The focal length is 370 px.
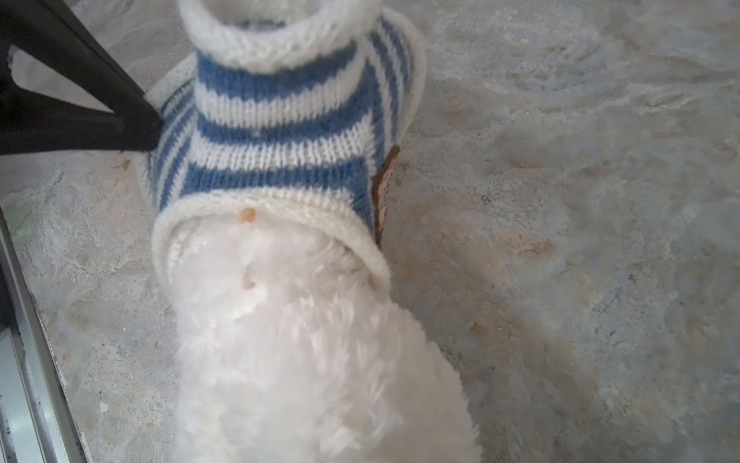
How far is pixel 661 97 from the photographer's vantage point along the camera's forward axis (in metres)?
0.292

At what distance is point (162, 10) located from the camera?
408 millimetres

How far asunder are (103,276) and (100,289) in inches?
0.41

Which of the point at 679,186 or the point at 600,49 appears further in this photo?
the point at 600,49

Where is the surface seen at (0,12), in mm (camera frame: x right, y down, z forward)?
(-108, -61, 100)

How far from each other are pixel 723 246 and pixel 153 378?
35.4cm

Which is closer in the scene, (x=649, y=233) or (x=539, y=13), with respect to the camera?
(x=649, y=233)

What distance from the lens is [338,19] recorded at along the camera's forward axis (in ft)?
0.353

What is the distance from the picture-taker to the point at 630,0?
1.084 feet

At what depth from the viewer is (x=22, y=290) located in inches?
10.83

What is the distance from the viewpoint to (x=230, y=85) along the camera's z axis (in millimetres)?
107

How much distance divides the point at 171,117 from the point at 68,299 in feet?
0.762

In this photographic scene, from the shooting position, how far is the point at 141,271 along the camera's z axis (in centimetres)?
27.1

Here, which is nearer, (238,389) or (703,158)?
(238,389)

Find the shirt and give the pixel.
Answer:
(281, 6)

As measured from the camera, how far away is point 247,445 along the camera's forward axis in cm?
7.8

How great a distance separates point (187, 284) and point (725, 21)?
374mm

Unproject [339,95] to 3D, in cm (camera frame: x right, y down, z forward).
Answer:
(-1.0, -3.6, 11.6)
